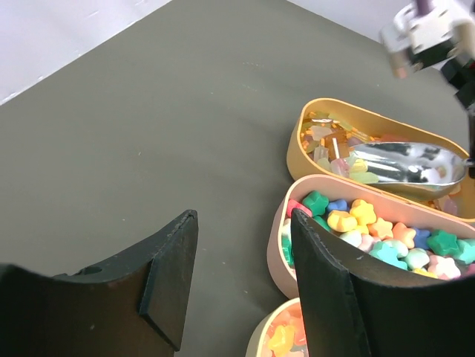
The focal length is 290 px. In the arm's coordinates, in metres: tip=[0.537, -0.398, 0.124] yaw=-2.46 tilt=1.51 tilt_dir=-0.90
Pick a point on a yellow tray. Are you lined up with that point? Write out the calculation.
Yellow tray: at (372, 123)
Where the gripper would land if lowered vertically: (224, 276)
Offset right in the image: about 0.149 m
Offset up in the image: about 0.160 m
Image right, in the arm's axes = (cos(yaw), sin(yaw)) = (cos(-2.46), sin(-2.46)) = (-0.777, -0.630)
Image up, in the arm's axes = (-sin(yaw), cos(yaw)) = (0.630, -0.777)
Move = offset right * image right + offset up * image up = 0.149 * (-0.777, -0.630) + 0.160 * (0.630, -0.777) = (-0.015, -0.218) m
Target = tip + move = (0.537, -0.398) + (-0.015, -0.218) = (0.522, -0.616) m
Length of the move = sqrt((-0.015)^2 + (-0.218)^2) = 0.219 m
Lined up (within 0.02 m)? 0.219 >= 0.02, so no
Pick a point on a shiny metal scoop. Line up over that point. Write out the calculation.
Shiny metal scoop: at (418, 171)
Where the gripper would land if lowered vertically: (224, 276)
Offset right in the image: about 0.168 m
Offset up in the image: about 0.089 m
Image right, in the arm's axes = (cos(yaw), sin(yaw)) = (cos(-2.46), sin(-2.46)) = (-0.777, -0.630)
Image up, in the arm's axes = (-sin(yaw), cos(yaw)) = (0.630, -0.777)
Move = offset right * image right + offset up * image up = 0.168 * (-0.777, -0.630) + 0.089 * (0.630, -0.777) = (-0.074, -0.175) m
Target = tip + move = (0.537, -0.398) + (-0.074, -0.175) = (0.463, -0.573) m
Length of the move = sqrt((-0.074)^2 + (-0.175)^2) = 0.190 m
Lined up to begin with (within 0.02 m)? 0.190 >= 0.02, so no
